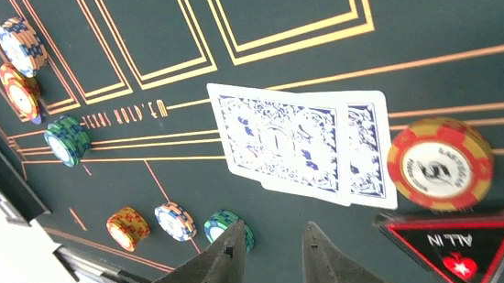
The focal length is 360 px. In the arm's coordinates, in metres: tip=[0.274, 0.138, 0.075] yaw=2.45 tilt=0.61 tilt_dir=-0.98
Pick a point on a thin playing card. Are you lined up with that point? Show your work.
Thin playing card: at (280, 137)
Going straight down, the gripper lands at: (336, 160)
Error right in the picture ≈ -0.035 m
Error up in the picture ≈ 0.001 m
Picture right, in the arm's axes = (cos(yaw), sin(yaw)) = (cos(2.45), sin(2.45)) = (-0.770, 0.638)
Picture up, in the arm's axes = (-sin(yaw), cos(yaw)) = (-0.638, -0.770)
Move = error right × picture right + error up × picture up = -0.035 × (-0.770, 0.638) + 0.001 × (-0.638, -0.770) = (0.026, -0.023) m
Goal = tip + move = (0.274, 0.138) + (0.026, -0.023) = (0.300, 0.115) m
Length of the move = √(0.026² + (-0.023)²) = 0.035 m
Lined up (within 0.02 m)? 0.035 ≥ 0.02, so no
